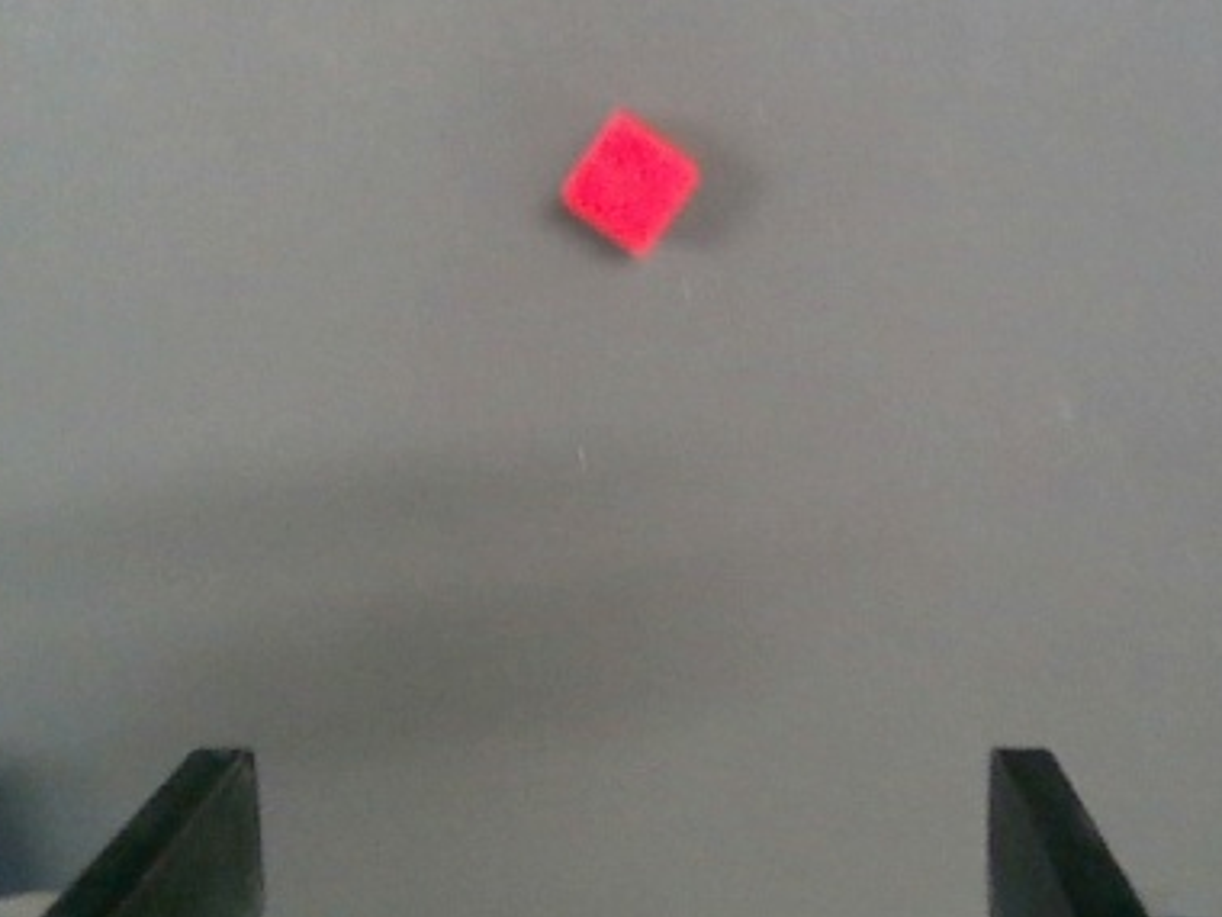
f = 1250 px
**Question:** Determine the physical width of the red cube. A rough figure will do.
**Answer:** 4 cm.

**Question:** Give me the depth of the red cube. A rough figure will do.
**Answer:** 44 cm.

